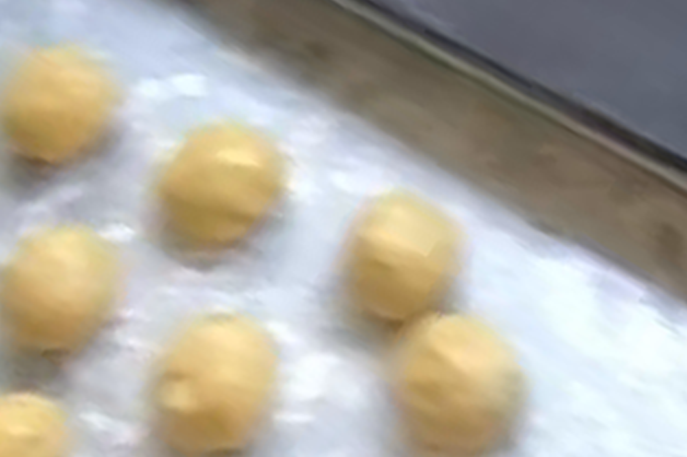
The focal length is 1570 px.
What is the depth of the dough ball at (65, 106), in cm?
76.1
